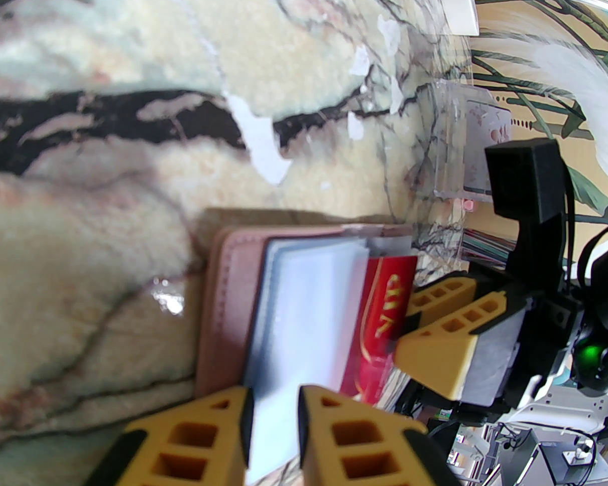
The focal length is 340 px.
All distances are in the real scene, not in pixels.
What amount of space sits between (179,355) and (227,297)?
0.76 inches

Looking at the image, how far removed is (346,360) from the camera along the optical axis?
135mm

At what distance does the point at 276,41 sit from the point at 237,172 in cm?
4.0

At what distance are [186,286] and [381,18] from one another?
15.6 cm

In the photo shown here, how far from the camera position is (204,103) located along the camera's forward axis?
67 millimetres

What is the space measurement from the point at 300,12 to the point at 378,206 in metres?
0.10

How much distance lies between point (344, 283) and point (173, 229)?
0.226 feet

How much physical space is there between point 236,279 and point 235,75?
50 mm

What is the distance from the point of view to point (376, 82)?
0.463 feet

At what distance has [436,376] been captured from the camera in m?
0.14

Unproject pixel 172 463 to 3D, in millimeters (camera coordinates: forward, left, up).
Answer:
(56, 27, -48)

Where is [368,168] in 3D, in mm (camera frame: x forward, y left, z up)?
(146, -29, 33)

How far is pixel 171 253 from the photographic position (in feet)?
0.23

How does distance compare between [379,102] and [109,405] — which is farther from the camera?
[379,102]

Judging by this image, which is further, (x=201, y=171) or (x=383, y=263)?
(x=383, y=263)

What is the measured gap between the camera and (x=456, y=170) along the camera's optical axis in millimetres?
298

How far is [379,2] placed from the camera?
0.441ft

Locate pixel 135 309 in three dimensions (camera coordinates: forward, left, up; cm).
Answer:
(6.3, 3.5, -1.4)

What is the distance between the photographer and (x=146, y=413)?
0.07 metres

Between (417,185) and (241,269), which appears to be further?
(417,185)

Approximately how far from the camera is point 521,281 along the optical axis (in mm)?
159

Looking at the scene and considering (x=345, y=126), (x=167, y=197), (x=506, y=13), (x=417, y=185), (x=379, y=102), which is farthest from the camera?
(x=506, y=13)

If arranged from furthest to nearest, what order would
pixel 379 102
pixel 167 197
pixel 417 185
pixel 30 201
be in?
pixel 417 185
pixel 379 102
pixel 167 197
pixel 30 201
